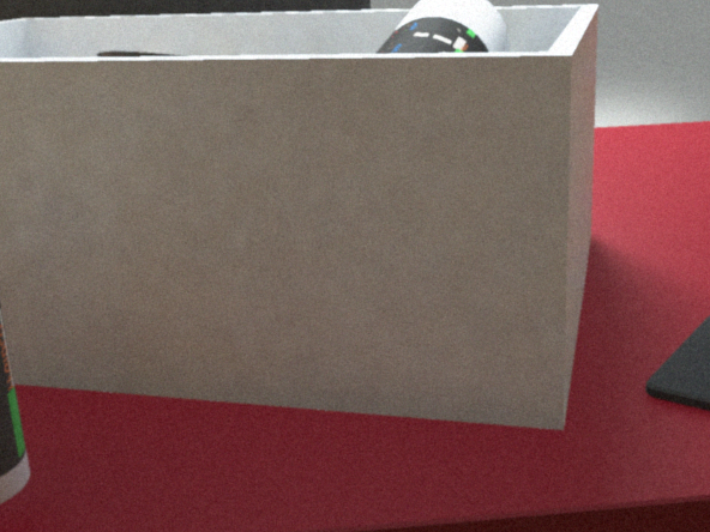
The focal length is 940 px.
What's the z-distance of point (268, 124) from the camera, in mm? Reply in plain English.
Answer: Looks like 544 mm.
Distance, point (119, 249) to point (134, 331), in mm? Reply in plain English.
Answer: They're about 56 mm apart.
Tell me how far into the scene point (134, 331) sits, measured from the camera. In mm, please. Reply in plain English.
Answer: Somewhere near 617 mm.
